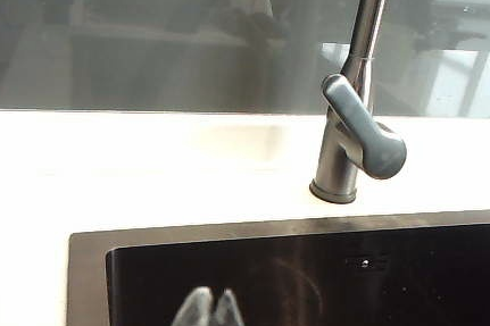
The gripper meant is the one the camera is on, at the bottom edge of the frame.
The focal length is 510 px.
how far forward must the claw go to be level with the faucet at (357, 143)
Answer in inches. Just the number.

11.8

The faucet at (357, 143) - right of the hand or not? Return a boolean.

true

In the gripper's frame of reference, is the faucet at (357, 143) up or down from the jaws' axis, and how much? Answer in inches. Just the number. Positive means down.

6.3

